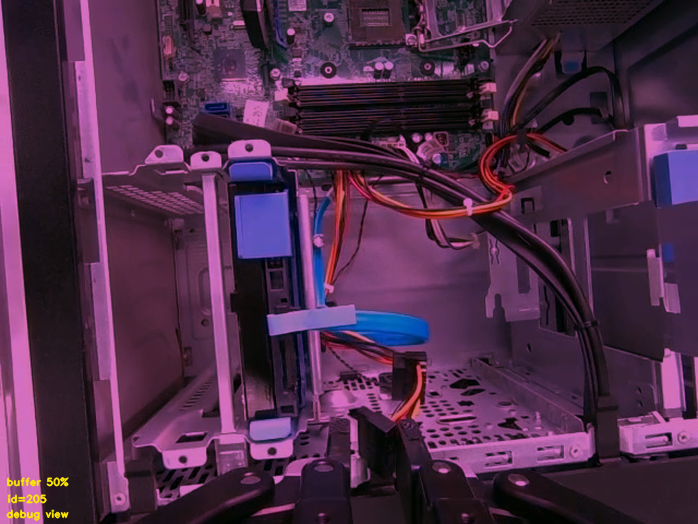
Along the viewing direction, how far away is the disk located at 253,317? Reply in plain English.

From the lens, the disk located at 253,317 is about 18.0 centimeters away.

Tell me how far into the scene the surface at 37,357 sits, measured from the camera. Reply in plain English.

From the viewpoint of this photo, the surface at 37,357 is 15.4 centimeters away.

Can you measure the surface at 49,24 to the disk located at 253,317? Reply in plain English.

In the real scene, the surface at 49,24 and the disk located at 253,317 are separated by 13.1 centimeters, point to point.

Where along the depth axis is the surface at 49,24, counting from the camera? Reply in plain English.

The camera's distance to the surface at 49,24 comes out to 15.5 centimeters.

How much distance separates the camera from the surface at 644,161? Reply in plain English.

The surface at 644,161 sits 18.7 centimeters from the camera.

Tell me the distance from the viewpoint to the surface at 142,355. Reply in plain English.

The surface at 142,355 sits 23.7 centimeters from the camera.

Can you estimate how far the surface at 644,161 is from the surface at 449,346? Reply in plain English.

Straight-line distance, the surface at 449,346 to the surface at 644,161: 19.7 centimeters.

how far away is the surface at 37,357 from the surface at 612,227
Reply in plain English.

As the crow flies, the surface at 612,227 to the surface at 37,357 is 31.2 centimeters.

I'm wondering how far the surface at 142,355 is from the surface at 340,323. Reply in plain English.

From the surface at 340,323 to the surface at 142,355 it is 13.3 centimeters.

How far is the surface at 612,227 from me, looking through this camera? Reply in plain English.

The image puts the surface at 612,227 at a depth of 27.5 centimeters.

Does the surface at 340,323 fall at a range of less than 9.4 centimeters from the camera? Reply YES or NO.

NO

